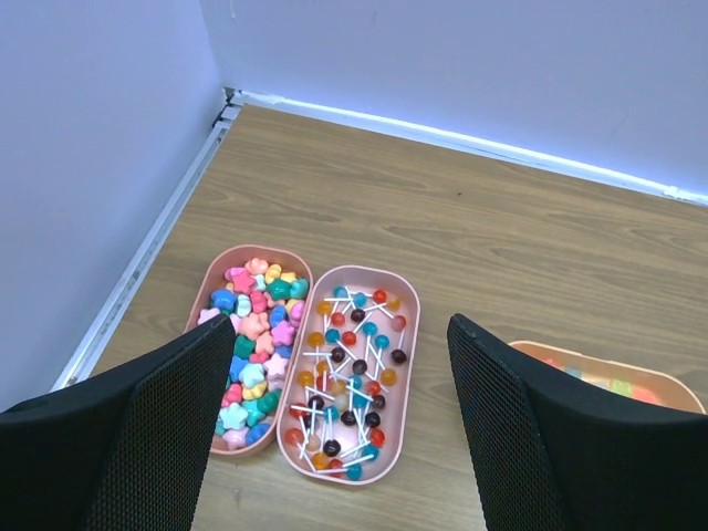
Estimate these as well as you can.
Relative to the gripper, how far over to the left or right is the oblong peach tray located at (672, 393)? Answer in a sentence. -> I need to move sideways to line up with the oblong peach tray located at (672, 393), and the move is 291 millimeters to the right.
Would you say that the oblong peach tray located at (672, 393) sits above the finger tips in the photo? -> No.
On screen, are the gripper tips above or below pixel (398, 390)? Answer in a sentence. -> The gripper tips appear above pixel (398, 390) in the picture.
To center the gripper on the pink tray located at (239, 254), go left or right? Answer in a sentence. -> Horizontally, the pink tray located at (239, 254) is offset from the gripper to the left.
